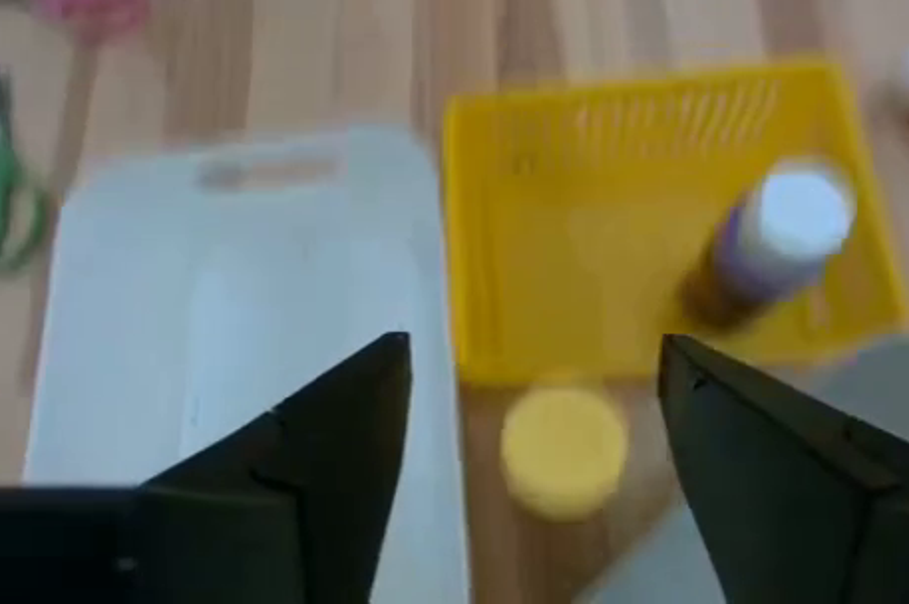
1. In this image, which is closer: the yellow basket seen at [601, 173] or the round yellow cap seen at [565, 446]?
round yellow cap
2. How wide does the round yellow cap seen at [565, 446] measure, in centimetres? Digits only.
3.2
